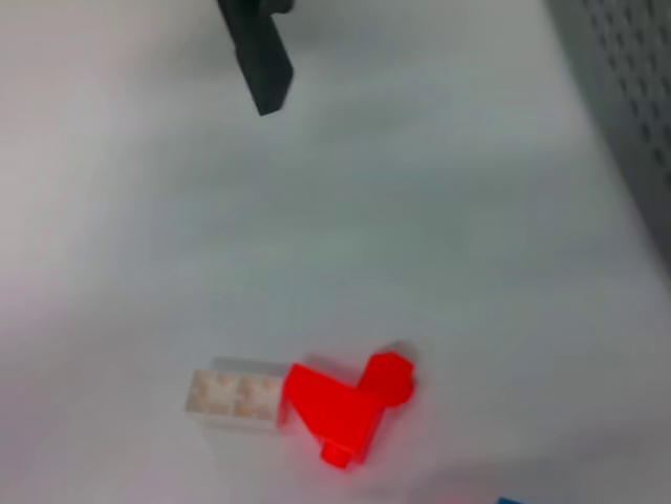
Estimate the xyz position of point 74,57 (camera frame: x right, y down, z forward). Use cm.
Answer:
(-12.8, -9.5, 30.8)

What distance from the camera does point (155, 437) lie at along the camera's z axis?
21.3 cm

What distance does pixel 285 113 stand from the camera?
0.27 metres

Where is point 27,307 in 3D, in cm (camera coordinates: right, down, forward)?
(-11.9, 2.0, 24.3)

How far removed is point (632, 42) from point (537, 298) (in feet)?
0.28

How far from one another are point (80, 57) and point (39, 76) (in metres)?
0.02

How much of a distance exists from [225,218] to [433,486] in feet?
0.41

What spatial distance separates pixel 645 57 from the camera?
191 millimetres

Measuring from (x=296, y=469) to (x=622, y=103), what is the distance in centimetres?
16.0

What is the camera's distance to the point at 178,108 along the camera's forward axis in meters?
0.28

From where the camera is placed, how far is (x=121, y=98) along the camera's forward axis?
0.955ft

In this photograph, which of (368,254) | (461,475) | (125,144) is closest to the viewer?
(461,475)

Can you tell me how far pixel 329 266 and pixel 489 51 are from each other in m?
0.12

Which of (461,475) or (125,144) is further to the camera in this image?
(125,144)

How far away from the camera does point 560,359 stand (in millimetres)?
209

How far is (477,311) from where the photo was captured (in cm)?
22.0

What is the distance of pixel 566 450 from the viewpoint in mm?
195

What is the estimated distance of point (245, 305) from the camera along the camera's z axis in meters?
0.23

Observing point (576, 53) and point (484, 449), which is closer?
point (484, 449)

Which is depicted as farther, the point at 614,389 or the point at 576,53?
the point at 576,53

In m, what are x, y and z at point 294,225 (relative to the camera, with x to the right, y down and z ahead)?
(-0.019, -0.012, 0.247)

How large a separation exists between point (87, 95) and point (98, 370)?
136 millimetres

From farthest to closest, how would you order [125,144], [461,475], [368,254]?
[125,144] > [368,254] > [461,475]
